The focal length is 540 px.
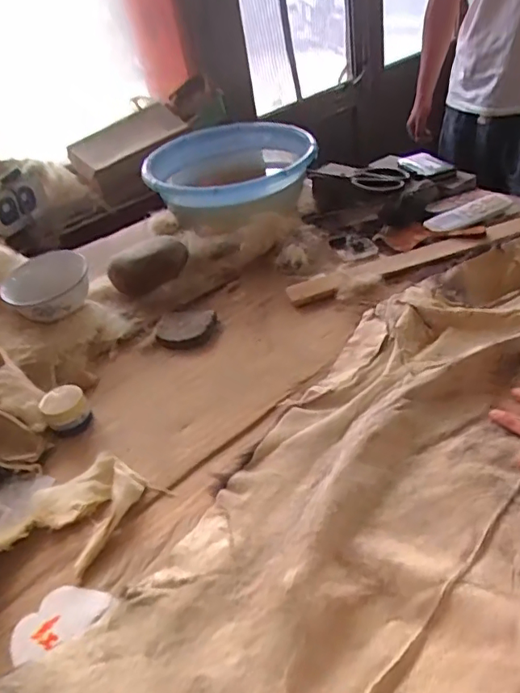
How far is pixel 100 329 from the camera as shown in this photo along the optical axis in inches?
33.59

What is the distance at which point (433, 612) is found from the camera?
42.7 cm

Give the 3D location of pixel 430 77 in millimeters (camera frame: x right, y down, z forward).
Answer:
(524, -824, 1662)

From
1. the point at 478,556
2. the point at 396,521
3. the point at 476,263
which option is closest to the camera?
the point at 478,556

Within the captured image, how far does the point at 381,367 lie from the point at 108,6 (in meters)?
1.207

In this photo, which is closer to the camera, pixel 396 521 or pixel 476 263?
pixel 396 521

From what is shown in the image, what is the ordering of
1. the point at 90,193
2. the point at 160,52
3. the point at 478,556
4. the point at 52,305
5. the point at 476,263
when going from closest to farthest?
the point at 478,556 → the point at 476,263 → the point at 52,305 → the point at 90,193 → the point at 160,52

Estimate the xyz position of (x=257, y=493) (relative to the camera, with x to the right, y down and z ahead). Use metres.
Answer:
(-0.002, 0.152, 0.559)

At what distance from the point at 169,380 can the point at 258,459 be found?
223 millimetres

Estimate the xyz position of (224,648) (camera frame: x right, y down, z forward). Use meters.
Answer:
(-0.028, 0.238, 0.428)

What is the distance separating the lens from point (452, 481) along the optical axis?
519mm

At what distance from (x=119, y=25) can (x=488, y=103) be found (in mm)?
1019

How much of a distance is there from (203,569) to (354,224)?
711 millimetres

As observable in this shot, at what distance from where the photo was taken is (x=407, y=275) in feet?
2.742

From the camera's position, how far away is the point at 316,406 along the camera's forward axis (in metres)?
0.650

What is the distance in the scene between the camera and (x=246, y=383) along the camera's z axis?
725mm

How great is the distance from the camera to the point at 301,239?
3.216ft

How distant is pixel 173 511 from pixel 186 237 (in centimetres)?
53.2

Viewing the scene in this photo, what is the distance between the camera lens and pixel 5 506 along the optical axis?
607mm

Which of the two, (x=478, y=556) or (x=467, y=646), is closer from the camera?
(x=467, y=646)

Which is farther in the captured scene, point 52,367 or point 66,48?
point 66,48

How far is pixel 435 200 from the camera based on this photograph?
102.5 centimetres

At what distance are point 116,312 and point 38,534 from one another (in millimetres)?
403
